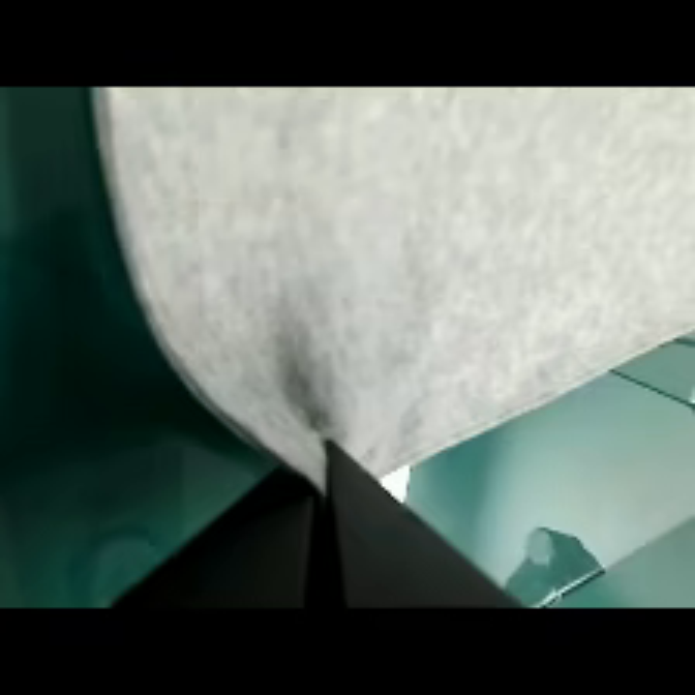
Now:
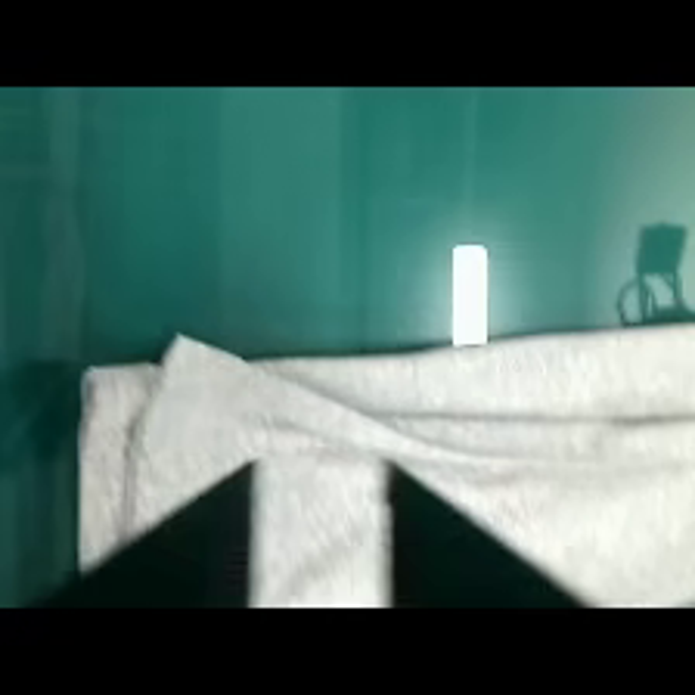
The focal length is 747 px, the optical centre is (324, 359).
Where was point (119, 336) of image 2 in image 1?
out of view
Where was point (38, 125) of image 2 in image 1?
out of view
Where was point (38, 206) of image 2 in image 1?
out of view
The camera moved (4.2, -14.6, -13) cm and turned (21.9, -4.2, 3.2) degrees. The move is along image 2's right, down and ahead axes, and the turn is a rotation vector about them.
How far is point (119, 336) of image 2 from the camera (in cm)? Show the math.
In image 1: out of view, so can't triangulate
Depth ~ 28.2 cm
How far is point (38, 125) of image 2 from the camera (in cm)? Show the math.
In image 1: out of view, so can't triangulate
Depth ~ 26.5 cm
